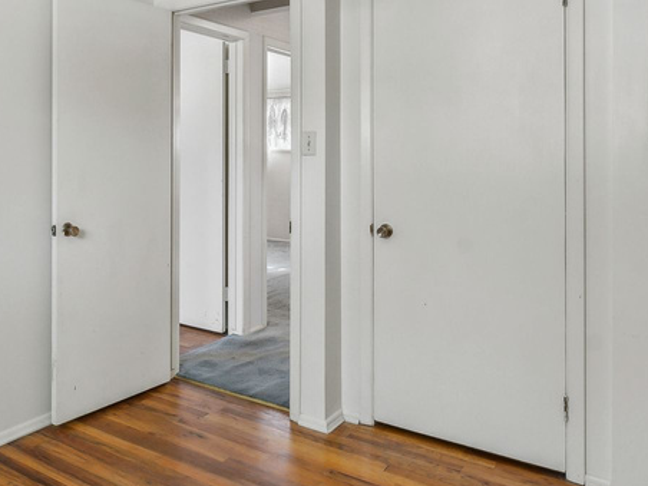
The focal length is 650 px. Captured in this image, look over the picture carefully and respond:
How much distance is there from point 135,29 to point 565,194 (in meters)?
2.08

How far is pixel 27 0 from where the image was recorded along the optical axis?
8.90ft

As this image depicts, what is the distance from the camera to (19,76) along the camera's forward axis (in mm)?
2711

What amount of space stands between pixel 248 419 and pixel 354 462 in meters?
0.59

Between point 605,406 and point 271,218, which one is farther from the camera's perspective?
point 271,218

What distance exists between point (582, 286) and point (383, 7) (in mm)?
1413

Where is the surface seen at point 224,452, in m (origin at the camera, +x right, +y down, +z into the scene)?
(-0.45, 0.89, 2.93)

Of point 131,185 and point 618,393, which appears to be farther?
point 131,185

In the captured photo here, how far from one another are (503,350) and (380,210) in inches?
29.8

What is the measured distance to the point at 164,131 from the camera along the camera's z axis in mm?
3395

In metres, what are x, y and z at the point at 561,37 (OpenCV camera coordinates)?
(0.89, -0.81, 2.69)

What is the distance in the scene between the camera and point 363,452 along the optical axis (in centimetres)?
304

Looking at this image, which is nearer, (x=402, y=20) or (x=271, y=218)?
(x=402, y=20)

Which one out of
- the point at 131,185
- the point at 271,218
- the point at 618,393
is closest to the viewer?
the point at 618,393

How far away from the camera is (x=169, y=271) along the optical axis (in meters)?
3.57

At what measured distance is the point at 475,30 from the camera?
283 centimetres

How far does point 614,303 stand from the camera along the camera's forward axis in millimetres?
2624

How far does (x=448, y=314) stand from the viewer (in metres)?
3.04

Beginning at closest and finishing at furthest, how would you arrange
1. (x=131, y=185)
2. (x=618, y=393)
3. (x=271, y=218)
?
(x=618, y=393) → (x=131, y=185) → (x=271, y=218)

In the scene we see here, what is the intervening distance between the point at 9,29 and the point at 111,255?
1195 mm

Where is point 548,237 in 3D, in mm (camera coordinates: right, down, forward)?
(839, -42, 2811)

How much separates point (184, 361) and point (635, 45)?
9.34ft

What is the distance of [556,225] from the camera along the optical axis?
9.15ft
